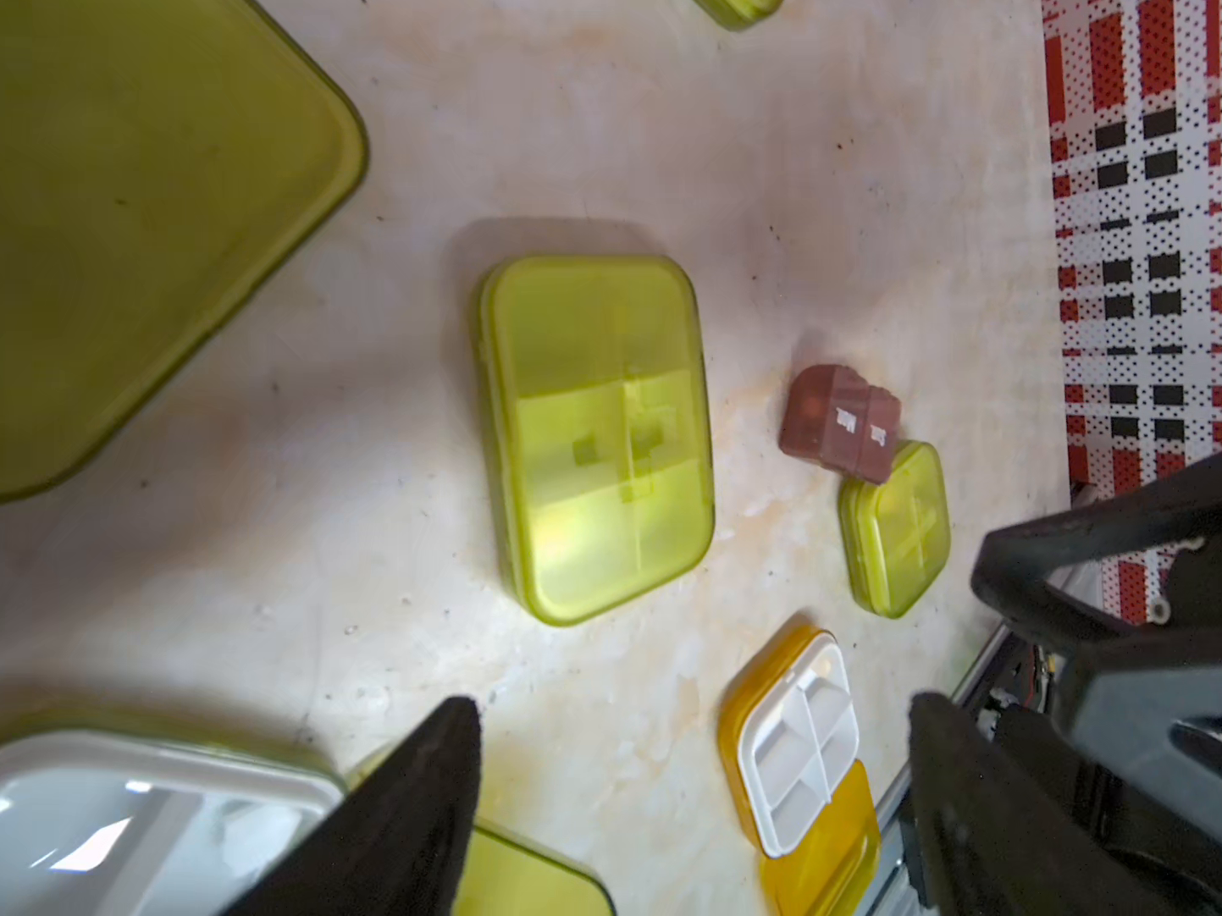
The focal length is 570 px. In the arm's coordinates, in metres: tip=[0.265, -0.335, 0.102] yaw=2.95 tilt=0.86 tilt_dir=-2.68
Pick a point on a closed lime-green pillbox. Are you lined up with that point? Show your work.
Closed lime-green pillbox: pixel (596, 438)
Where the gripper would land if lowered straight down: (474, 597)
Error right in the image: about 0.025 m
Error up in the image: about 0.041 m
Image right, in the arm's axes = (cos(yaw), sin(yaw)) = (cos(2.95), sin(2.95)) = (-0.982, 0.190)
Image up, in the arm's axes = (-sin(yaw), cos(yaw)) = (-0.190, -0.982)
Move = error right * image right + error up * image up = 0.025 * (-0.982, 0.190) + 0.041 * (-0.190, -0.982) = (-0.032, -0.036) m
Goal = tip + move = (0.265, -0.335) + (-0.032, -0.036) = (0.233, -0.371) m
Length of the move = sqrt((-0.032)^2 + (-0.036)^2) = 0.048 m
Lined up (within 0.02 m)? 0.048 >= 0.02, so no
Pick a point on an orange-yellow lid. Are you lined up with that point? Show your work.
Orange-yellow lid: pixel (826, 852)
Where the gripper would land if lowered straight down: (474, 597)
Error right in the image: about 0.172 m
Error up in the image: about -0.154 m
Image right, in the arm's axes = (cos(yaw), sin(yaw)) = (cos(2.95), sin(2.95)) = (-0.982, 0.190)
Image up, in the arm's axes = (-sin(yaw), cos(yaw)) = (-0.190, -0.982)
Move = error right * image right + error up * image up = 0.172 * (-0.982, 0.190) + (-0.154) * (-0.190, -0.982) = (-0.140, 0.184) m
Goal = tip + move = (0.265, -0.335) + (-0.140, 0.184) = (0.125, -0.151) m
Length of the move = sqrt((-0.140)^2 + 0.184^2) = 0.231 m
Lined up (within 0.02 m)? 0.231 >= 0.02, so no
